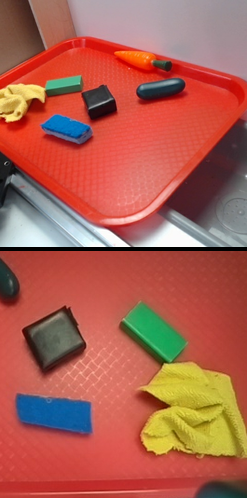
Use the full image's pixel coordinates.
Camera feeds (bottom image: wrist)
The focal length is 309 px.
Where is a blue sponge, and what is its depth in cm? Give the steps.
Location: (54, 413)
Edges: (17, 409), (90, 418)
Span in the image = sqrt((90 - 17)^2 + (418 - 409)^2) = 74 px
Physical span: about 6.7 cm
Depth = focal length * physical span / span in the image = 309 * 6.7 / 74 = 28.0 cm
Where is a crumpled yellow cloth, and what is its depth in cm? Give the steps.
Location: (195, 410)
Edges: (195, 455), (197, 365)
Span in the image = sqrt((197 - 195)^2 + (455 - 365)^2) = 90 px
Physical span: about 8.4 cm
Depth = focal length * physical span / span in the image = 309 * 8.4 / 90 = 28.8 cm
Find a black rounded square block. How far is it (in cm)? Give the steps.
Location: (54, 337)
Edges: (32, 351), (77, 327)
Span in the image = sqrt((77 - 32)^2 + (351 - 327)^2) = 51 px
Physical span: about 4.6 cm
Depth = focal length * physical span / span in the image = 309 * 4.6 / 51 = 27.9 cm
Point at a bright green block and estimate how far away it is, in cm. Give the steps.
Location: (153, 331)
Edges: (129, 312), (178, 356)
Span in the image = sqrt((178 - 129)^2 + (356 - 312)^2) = 66 px
Physical span: about 6.2 cm
Depth = focal length * physical span / span in the image = 309 * 6.2 / 66 = 29.0 cm
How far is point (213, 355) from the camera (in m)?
0.303
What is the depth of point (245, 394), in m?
0.302
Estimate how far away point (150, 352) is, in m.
0.295
